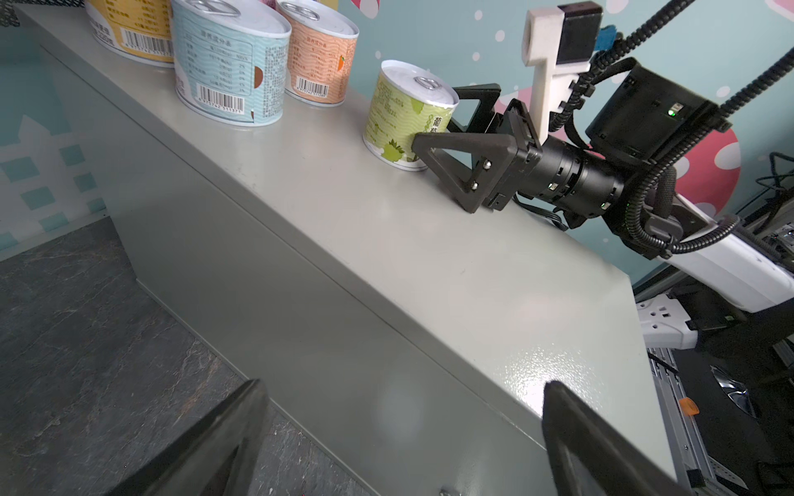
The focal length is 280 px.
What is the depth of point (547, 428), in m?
0.090
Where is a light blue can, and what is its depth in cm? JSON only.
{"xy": [233, 35], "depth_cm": 17.5}
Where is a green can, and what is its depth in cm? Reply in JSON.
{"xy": [414, 102], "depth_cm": 22.0}
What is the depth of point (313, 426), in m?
0.358
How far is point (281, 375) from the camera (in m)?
0.321
